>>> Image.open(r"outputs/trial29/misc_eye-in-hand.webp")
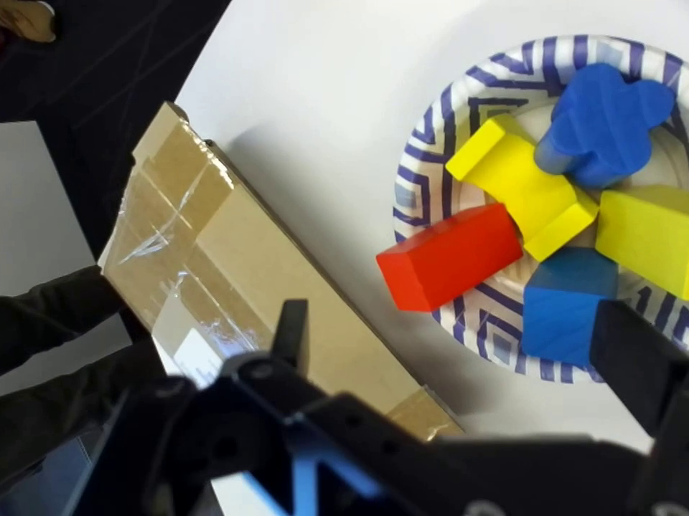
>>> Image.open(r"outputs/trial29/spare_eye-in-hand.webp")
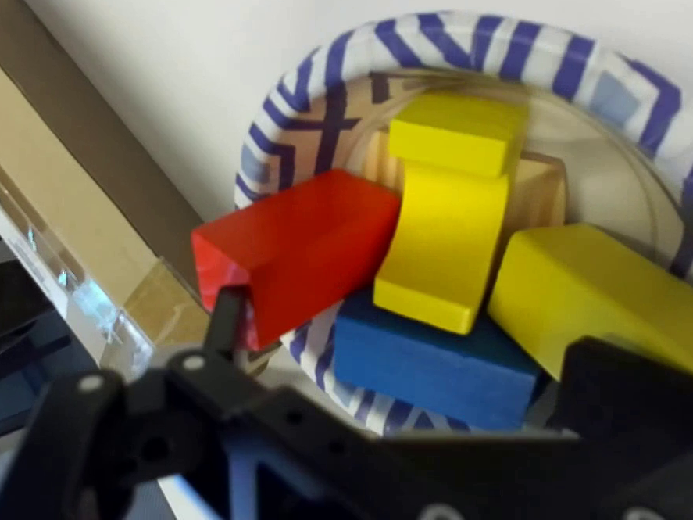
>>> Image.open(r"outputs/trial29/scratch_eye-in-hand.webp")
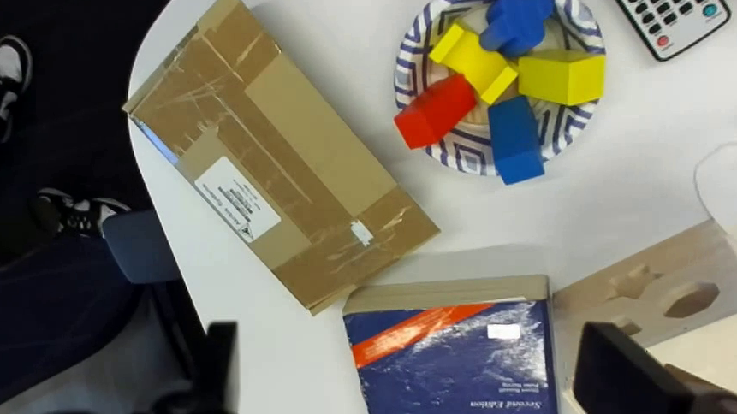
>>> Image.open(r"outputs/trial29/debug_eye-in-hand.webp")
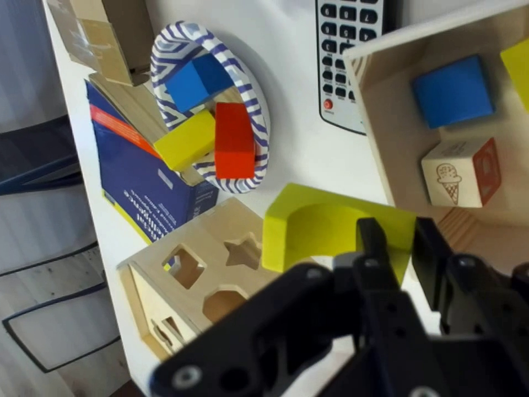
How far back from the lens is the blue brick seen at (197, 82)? The depth is 329 mm.
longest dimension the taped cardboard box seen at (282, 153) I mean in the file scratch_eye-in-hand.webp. 256 mm end to end.
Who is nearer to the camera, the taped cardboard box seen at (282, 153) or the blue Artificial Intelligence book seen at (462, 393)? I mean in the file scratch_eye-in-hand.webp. The closer one is the taped cardboard box.
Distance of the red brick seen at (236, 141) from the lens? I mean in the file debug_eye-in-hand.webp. 315 mm, roughly.
